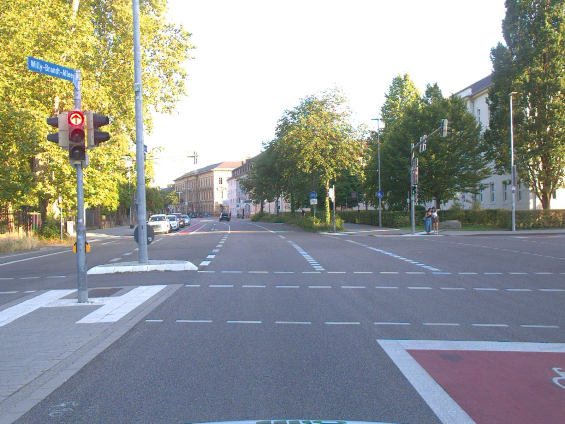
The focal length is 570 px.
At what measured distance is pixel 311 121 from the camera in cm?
4145

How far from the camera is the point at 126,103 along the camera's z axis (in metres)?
38.8

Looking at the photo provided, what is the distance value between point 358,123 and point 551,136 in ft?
43.8

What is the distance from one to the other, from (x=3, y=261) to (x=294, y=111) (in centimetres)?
3324

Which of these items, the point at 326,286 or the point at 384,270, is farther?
the point at 384,270

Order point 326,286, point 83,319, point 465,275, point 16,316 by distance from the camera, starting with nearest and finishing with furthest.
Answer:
point 83,319
point 16,316
point 326,286
point 465,275

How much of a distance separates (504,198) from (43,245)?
44.9 metres

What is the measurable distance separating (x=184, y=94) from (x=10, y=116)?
14.8 meters

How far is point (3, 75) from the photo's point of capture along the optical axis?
26580mm

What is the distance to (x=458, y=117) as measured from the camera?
4599cm

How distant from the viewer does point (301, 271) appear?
15.2m

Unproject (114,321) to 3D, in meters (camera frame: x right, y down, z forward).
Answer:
(-2.38, 1.48, 8.02)

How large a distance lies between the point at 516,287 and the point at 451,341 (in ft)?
20.4

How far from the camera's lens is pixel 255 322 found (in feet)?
25.8

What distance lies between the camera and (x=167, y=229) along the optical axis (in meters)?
48.6

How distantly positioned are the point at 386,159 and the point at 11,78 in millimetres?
29596

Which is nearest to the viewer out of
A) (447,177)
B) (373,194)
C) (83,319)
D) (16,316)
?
(83,319)

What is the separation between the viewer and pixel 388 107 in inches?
2198

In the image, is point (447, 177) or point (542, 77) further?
point (447, 177)

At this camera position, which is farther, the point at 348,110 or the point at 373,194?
the point at 373,194

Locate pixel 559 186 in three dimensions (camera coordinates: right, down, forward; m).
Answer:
(20.36, -1.79, 42.39)

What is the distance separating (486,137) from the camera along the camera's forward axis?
4476 cm

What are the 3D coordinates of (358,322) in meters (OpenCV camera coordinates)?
(1.06, 1.48, 8.01)
